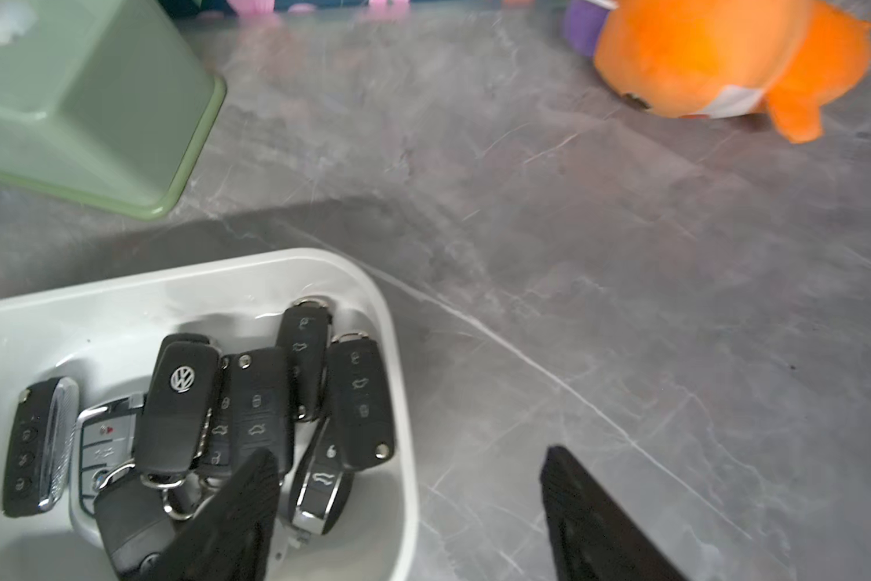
Q: in the end effector's frame, how should the end effector translate to align with the orange plush located at column 718, row 39 (millimetres)? A rough figure will do. 187 mm to the right, 87 mm up.
What is the projected distance from the fingertips to the car key located at column 359, row 404 along the approach direction (millimetres)? A rough figure will do. 91 mm.
Distance the end effector must still advance to draw level with the orange plush located at column 718, row 39 (millimetres)? A rough figure will do. 196 mm.
Horizontal alignment with the car key located at column 359, row 404 requires moving which way, left or right? Left.
